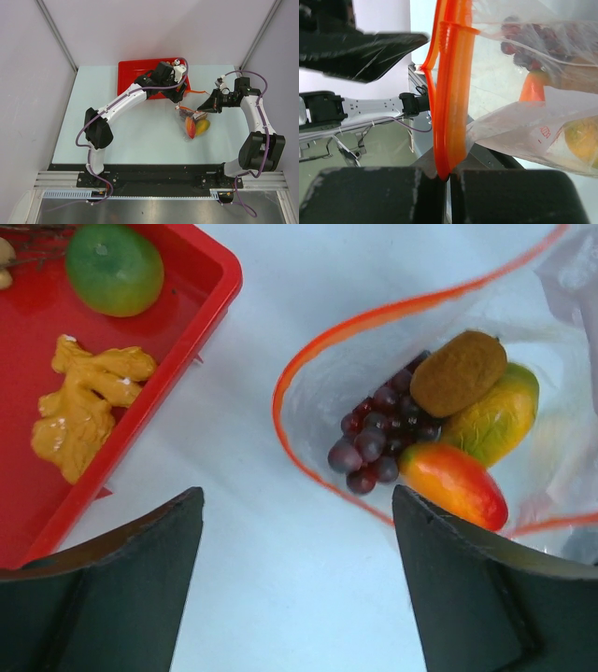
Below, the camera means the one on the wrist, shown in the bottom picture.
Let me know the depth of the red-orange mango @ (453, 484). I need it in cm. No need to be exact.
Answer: 25 cm.
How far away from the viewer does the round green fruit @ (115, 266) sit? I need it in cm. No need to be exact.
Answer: 28 cm.
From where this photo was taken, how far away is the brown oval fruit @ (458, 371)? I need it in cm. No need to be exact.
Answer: 26 cm.
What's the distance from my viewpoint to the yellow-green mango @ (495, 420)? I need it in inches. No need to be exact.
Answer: 10 in.
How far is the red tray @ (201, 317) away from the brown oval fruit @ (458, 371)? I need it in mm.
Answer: 188 mm.
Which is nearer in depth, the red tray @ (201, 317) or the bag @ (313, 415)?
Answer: The red tray.
